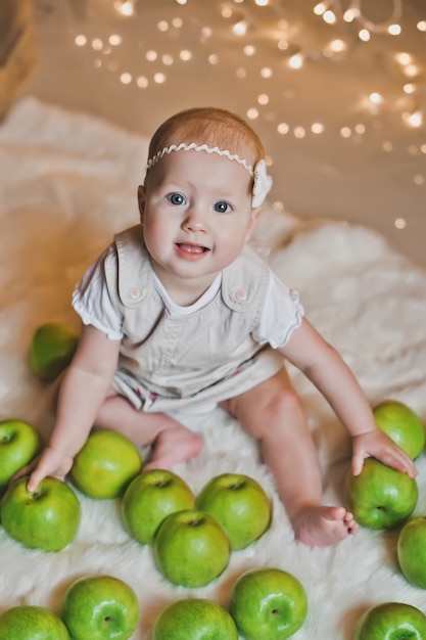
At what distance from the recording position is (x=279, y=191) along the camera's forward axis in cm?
202

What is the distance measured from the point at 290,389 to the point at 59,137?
89 centimetres

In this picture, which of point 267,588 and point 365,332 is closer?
point 267,588

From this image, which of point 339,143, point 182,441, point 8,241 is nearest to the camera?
point 182,441

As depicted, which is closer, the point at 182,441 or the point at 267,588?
the point at 267,588

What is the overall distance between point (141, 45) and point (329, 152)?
1.85 ft

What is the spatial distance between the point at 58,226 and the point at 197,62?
2.27 ft

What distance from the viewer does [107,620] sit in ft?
3.74

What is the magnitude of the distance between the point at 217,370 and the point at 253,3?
4.08 feet

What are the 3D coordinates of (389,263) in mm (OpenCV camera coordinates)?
(331, -106, 1789)

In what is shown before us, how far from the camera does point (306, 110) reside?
7.22ft

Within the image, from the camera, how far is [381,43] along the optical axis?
2.25 meters

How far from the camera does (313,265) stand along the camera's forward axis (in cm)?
177

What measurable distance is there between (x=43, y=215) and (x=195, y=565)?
881 millimetres

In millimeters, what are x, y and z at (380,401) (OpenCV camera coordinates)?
(265, 128, 1507)

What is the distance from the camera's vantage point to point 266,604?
3.78ft

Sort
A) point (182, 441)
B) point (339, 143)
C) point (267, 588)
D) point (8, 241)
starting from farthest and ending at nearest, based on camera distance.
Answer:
point (339, 143), point (8, 241), point (182, 441), point (267, 588)

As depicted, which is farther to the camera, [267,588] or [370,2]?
[370,2]

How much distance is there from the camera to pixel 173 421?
4.76 feet

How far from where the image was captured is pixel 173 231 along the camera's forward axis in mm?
1174

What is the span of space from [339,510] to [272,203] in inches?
34.9

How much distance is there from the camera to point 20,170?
1.95 metres

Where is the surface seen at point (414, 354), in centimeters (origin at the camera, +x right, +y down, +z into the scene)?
(34, 6, 160)
